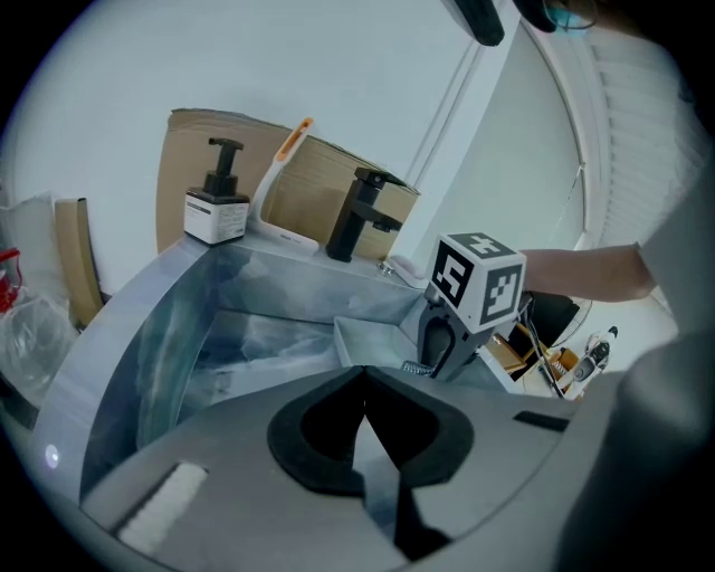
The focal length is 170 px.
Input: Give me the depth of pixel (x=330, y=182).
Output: Maybe 32.6 centimeters.
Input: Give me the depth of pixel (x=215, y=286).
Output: Maybe 22.4 centimeters.
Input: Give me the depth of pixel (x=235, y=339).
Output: Maybe 22.8 centimeters.
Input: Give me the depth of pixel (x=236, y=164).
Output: Maybe 25.2 centimeters.
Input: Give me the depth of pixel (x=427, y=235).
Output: Maybe 47.8 centimeters.
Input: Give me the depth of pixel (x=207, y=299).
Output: Maybe 19.9 centimeters.
